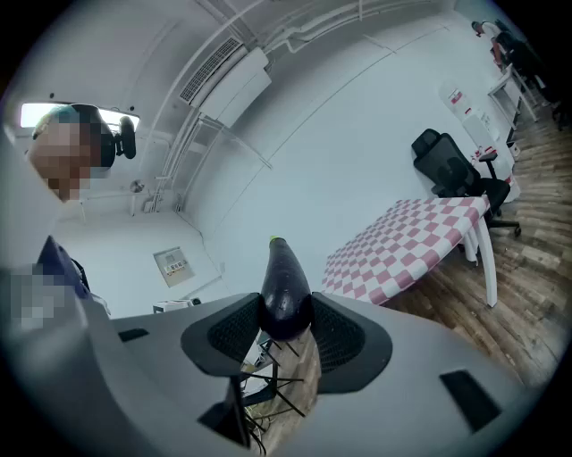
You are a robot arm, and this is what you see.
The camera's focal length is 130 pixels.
Input: What is the depth value of the spot at (x=206, y=152)?
Output: 158 cm
Input: The eggplant at (x=285, y=290) closer than 20 cm to the lens?
Output: yes
Input: Tell me the distance from the viewpoint to the spot at (x=304, y=263).
Output: 140 cm
Input: Estimate how far from the lens the spot at (x=386, y=207) is.
Output: 105 cm
Input: Which sits further from the lens, the spot at (x=364, y=149) or the spot at (x=252, y=296)?
Output: the spot at (x=364, y=149)
Input: Is the spot at (x=260, y=242) at less than 72 cm from the camera?
Output: no
